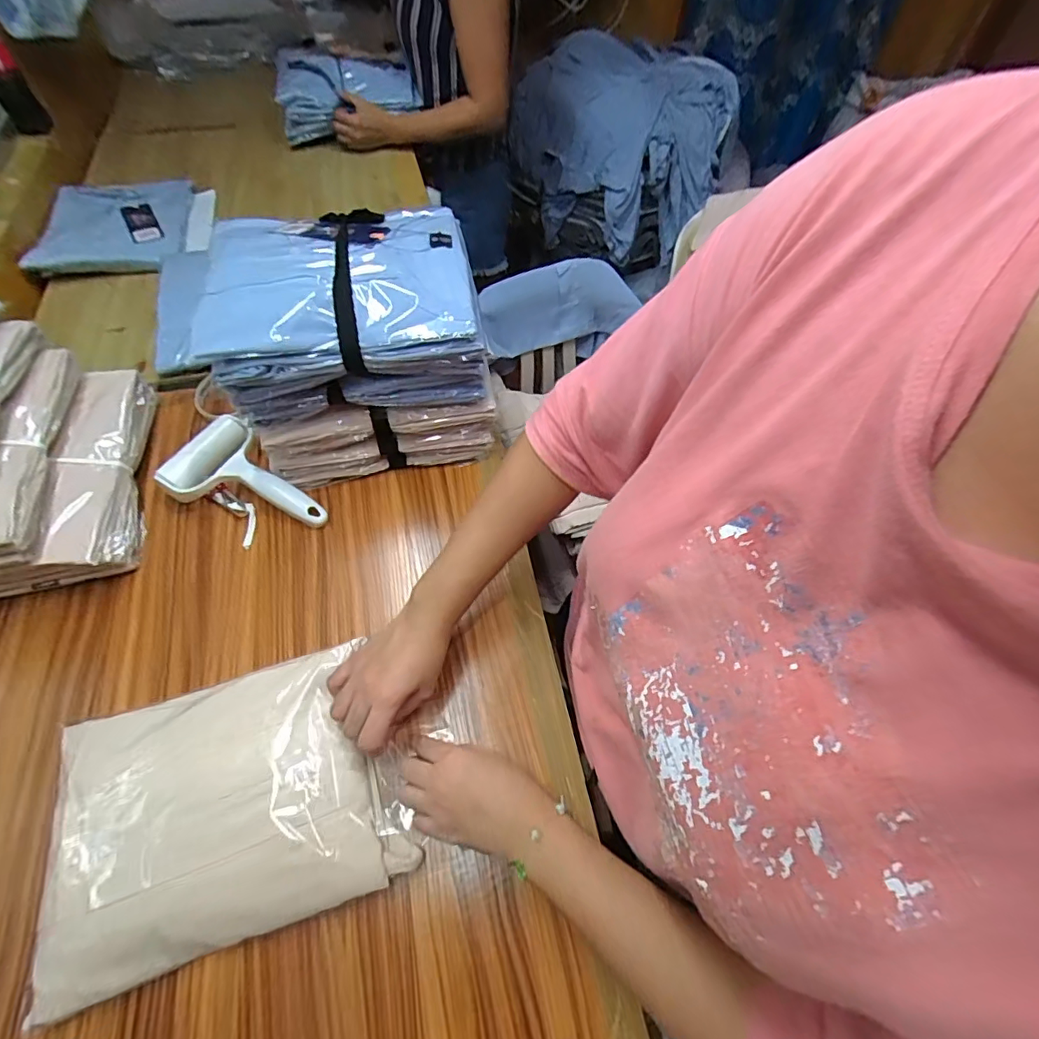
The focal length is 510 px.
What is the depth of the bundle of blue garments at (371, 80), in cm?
97.8
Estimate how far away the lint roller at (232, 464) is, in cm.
58.0
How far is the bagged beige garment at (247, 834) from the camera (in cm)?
42.8
